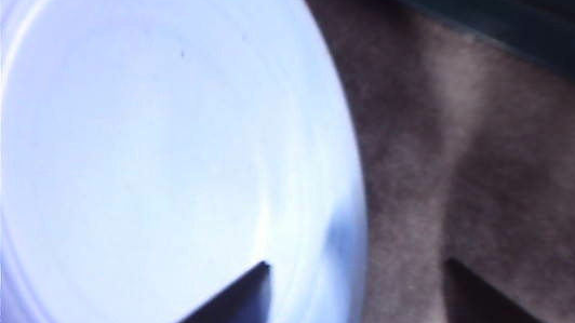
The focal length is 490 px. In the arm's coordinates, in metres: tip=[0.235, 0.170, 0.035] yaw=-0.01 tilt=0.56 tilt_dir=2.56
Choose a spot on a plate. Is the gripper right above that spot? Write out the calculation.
Plate: pixel (181, 151)
Spot straight below the gripper: (377, 263)
Gap right in the image ≈ -0.055 m
Gap up in the image ≈ 0.028 m
Image right, in the arm's axes = (cos(yaw), sin(yaw)) = (cos(-0.01), sin(-0.01)) = (1.000, -0.010)
Image up, in the arm's axes = (-sin(yaw), cos(yaw)) = (0.010, 1.000)
Move = gap right × image right + gap up × image up = -0.055 × (1.000, -0.010) + 0.028 × (0.010, 1.000) = (-0.055, 0.029) m
New position = tip + move = (0.235, 0.170) + (-0.055, 0.029) = (0.180, 0.199) m
Distance to move = √((-0.055)² + 0.029²) = 0.062 m
Lined up (within 0.02 m)? 0.062 ≥ 0.02, so no
